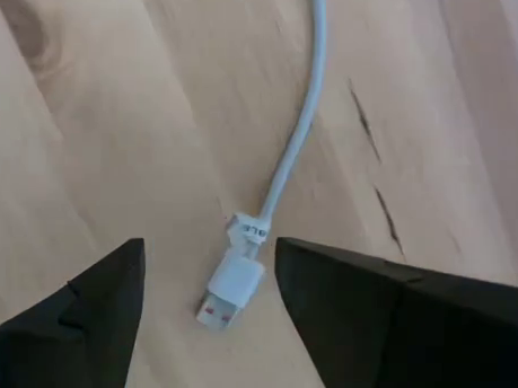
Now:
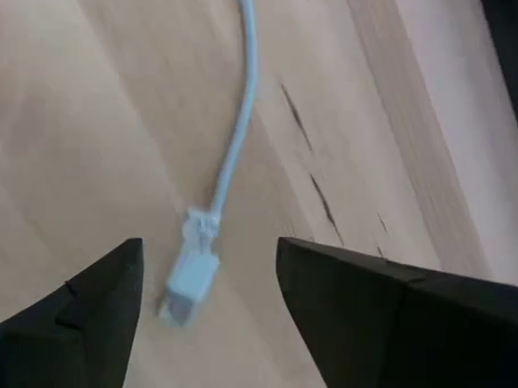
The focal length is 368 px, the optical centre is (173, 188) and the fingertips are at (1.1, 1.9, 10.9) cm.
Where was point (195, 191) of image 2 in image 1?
[248, 197]
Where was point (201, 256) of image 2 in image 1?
[245, 262]
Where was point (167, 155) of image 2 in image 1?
[220, 157]
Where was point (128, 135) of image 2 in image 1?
[181, 136]
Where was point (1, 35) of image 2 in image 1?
[67, 31]
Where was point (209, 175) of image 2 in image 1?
[264, 181]
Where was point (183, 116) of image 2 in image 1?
[239, 120]
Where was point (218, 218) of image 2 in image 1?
[268, 224]
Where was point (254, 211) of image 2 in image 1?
[308, 221]
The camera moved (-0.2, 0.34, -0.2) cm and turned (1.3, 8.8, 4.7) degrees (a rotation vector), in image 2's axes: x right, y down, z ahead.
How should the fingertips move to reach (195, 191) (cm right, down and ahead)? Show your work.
In image 1: (248, 197)
Lens distortion: small
With the camera's turn undone = (248, 197) rotated by (-1.3, -8.8, -4.7) degrees = (191, 201)
Shift in y = 201 - 191 = 10 px
Pixels from centre = 201 - 188 = 13 px
Depth = (focal length × move down - pixels from centre × move ahead) / shift = (368 × 0.34 - 13 × (-0.2)) / 10 = (125.12 - (-2.6)) / 10 = 127.72 / 10 = 12.8 cm
Right of the camera = (x - centre x) × depth / focal length = (195 - 173) × 12.8 / 368 = 0.8 cm
Down from the camera = (y - centre y) × depth / focal length = (191 - 188) × 12.8 / 368 = 0.1 cm
Offset = (right, down, depth) - fingertips = (0.8, 0.1, 12.8) - (1.1, 1.9, 10.9) = (-0.3, -1.8, 1.9) cm
Would closing now pinch that exact spot? no
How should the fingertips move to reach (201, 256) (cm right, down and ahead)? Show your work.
In image 1: (245, 262)
Lens distortion: small
With the camera's turn undone = (245, 262) rotated by (-1.3, -8.8, -4.7) degrees = (194, 265)
Shift in y = 265 - 256 = 9 px, too small to triangulate
Depth by eye ≈ 13.4 cm
Right of the camera = (x - centre x) × depth / focal length = (201 - 173) × 13.4 / 368 = 1.0 cm
Down from the camera = (y - centre y) × depth / focal length = (256 - 188) × 13.4 / 368 = 2.5 cm
Offset = (right, down, depth) - fingertips = (1.0, 2.5, 13.4) - (1.1, 1.9, 10.9) = (-0.1, 0.6, 2.5) cm
Would closing now pinch that exact spot? no
